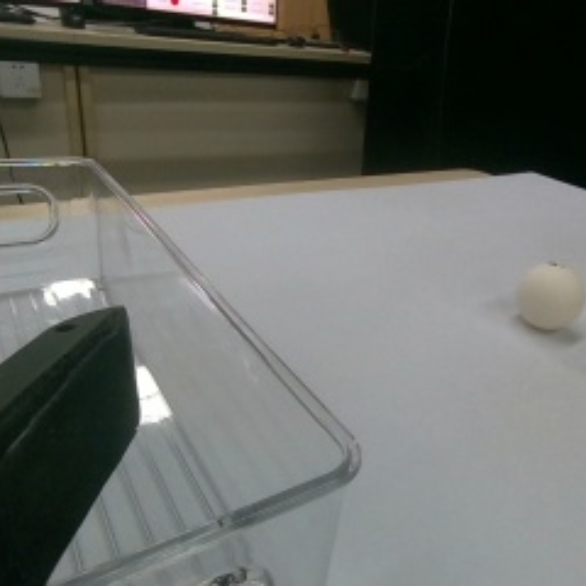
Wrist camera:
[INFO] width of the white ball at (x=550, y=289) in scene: 4 cm
